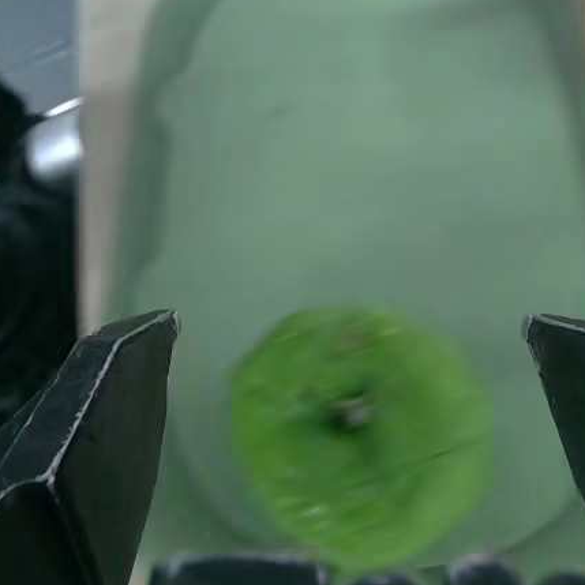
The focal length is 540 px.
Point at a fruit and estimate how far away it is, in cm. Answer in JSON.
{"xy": [363, 419], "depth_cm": 12.8}
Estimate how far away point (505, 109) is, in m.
0.221
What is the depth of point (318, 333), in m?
0.139
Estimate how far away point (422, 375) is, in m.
0.131
